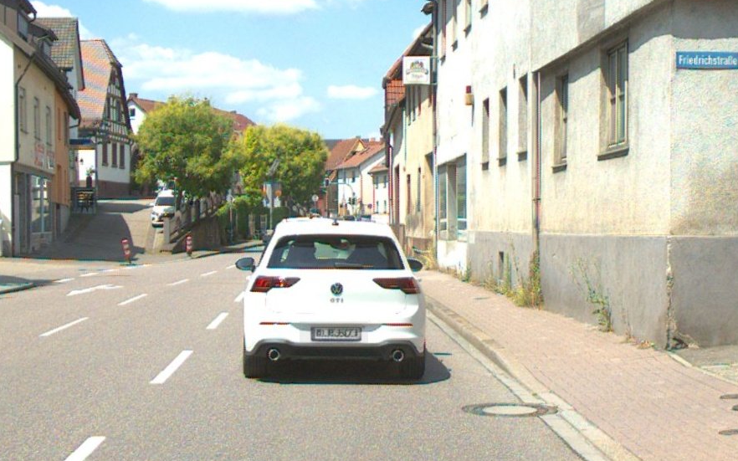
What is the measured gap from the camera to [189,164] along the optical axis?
6563cm

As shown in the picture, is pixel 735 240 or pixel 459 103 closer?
pixel 735 240

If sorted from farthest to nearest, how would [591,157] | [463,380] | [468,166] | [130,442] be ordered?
[468,166]
[591,157]
[463,380]
[130,442]

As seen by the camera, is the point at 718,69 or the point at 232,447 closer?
the point at 232,447

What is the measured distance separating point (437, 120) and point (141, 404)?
24.9 m

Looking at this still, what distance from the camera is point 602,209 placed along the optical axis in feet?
53.2

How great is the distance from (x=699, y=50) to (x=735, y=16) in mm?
491

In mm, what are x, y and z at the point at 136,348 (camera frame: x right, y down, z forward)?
(-2661, 1290, 15500)

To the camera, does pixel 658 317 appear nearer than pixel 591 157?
Yes

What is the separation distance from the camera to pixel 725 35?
1332 centimetres

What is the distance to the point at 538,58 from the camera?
19.5 m

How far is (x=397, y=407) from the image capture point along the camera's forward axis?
36.8ft

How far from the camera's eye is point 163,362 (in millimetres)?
14066

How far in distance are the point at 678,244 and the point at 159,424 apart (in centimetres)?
570

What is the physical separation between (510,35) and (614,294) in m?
8.43

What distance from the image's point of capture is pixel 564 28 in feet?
58.0

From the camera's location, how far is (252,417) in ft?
33.9

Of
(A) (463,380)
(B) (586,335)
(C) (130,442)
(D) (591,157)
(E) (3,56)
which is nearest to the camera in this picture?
(C) (130,442)

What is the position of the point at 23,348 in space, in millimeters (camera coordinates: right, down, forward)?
(-3935, 1286, 15444)

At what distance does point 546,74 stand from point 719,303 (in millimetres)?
7257

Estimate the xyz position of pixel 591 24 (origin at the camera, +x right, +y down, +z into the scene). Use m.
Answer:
(2.67, -2.34, 16.10)

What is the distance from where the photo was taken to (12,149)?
4677cm

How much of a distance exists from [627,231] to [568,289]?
3283 mm
